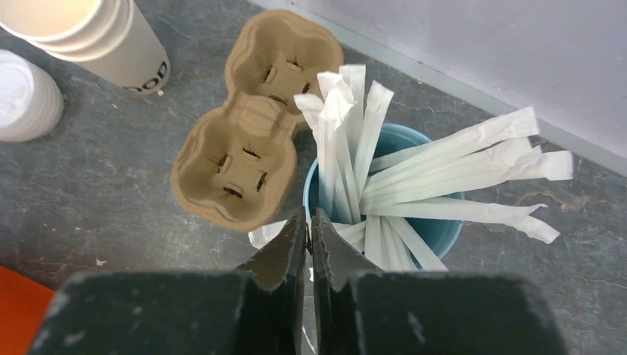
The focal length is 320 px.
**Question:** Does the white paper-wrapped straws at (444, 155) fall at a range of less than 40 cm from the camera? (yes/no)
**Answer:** yes

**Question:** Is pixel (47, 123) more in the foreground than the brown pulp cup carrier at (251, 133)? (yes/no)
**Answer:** no

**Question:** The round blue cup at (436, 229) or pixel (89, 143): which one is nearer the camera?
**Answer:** round blue cup at (436, 229)

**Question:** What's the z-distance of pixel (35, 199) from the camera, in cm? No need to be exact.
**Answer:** 36

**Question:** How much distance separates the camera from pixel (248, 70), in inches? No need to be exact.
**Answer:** 13

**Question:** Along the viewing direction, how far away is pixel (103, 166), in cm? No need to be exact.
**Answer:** 36

